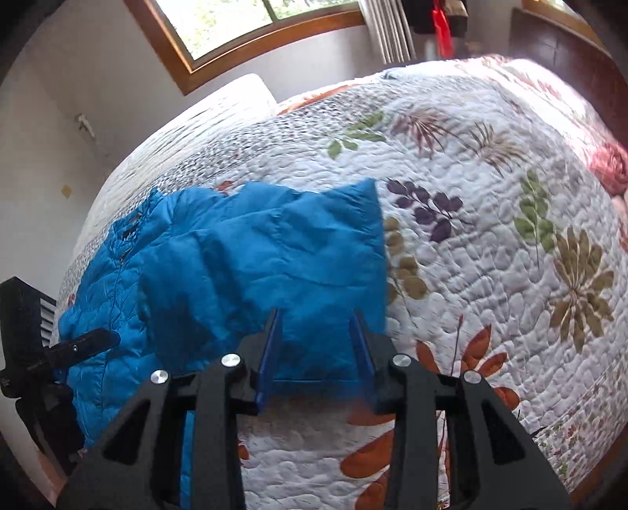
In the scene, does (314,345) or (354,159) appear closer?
(314,345)

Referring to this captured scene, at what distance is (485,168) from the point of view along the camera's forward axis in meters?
0.207

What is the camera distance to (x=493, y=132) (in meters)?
0.211

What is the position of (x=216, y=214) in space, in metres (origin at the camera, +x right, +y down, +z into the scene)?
(-0.114, -0.050, 0.262)

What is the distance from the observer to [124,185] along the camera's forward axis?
2.165 feet

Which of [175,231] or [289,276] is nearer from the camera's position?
[289,276]

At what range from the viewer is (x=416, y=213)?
8.64 inches

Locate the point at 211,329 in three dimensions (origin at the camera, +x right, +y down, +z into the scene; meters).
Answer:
(-0.086, 0.061, 0.184)

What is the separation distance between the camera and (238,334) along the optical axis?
0.178 meters

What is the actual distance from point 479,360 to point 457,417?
0.469 ft

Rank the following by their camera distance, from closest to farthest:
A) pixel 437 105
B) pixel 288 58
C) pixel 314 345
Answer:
1. pixel 314 345
2. pixel 437 105
3. pixel 288 58

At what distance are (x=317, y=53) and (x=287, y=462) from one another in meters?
2.009

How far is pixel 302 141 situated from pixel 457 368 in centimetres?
35.4

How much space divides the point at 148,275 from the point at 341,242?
7.58 inches

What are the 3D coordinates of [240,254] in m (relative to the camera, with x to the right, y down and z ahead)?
(-0.059, -0.002, 0.190)

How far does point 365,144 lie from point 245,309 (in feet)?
0.843

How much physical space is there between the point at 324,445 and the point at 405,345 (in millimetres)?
103

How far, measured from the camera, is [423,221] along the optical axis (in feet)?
0.708

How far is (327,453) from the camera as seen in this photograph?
13.9cm

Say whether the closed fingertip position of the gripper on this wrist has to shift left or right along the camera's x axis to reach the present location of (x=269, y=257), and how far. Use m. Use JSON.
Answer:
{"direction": "left", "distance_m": 0.036}

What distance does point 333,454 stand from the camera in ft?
0.453

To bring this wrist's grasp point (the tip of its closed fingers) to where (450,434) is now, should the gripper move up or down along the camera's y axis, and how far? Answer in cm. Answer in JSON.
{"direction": "down", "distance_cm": 2.3}

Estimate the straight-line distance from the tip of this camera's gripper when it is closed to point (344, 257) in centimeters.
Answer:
6.5

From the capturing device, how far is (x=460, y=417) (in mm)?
54

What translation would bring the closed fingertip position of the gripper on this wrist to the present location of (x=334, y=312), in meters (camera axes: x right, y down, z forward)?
(0.013, 0.002, 0.036)

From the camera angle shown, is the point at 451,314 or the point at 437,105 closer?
the point at 451,314

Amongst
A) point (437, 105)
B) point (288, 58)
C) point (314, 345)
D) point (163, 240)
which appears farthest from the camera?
point (288, 58)
